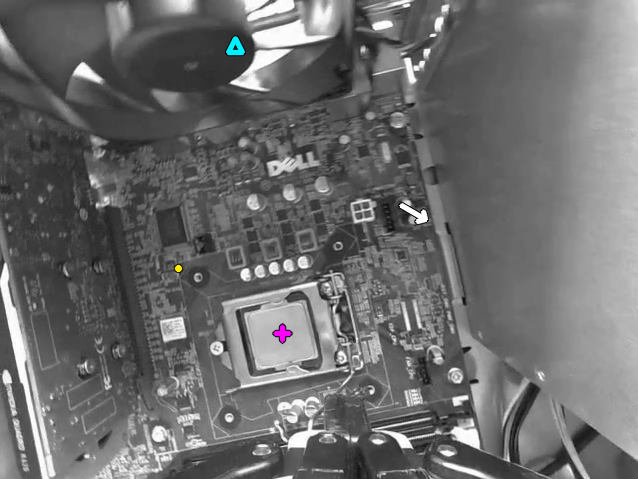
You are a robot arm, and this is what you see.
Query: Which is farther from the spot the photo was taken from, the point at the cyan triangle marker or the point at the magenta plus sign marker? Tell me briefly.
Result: Looks like the point at the magenta plus sign marker.
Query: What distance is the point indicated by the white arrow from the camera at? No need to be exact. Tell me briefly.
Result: Around 20 centimetres.
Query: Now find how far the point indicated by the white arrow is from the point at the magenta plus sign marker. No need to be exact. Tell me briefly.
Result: Straight line: 9 centimetres.
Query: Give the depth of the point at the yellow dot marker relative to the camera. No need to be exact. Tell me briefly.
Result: I'd say 21 centimetres.
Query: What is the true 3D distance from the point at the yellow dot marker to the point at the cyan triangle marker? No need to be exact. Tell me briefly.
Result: The distance is about 13 centimetres.
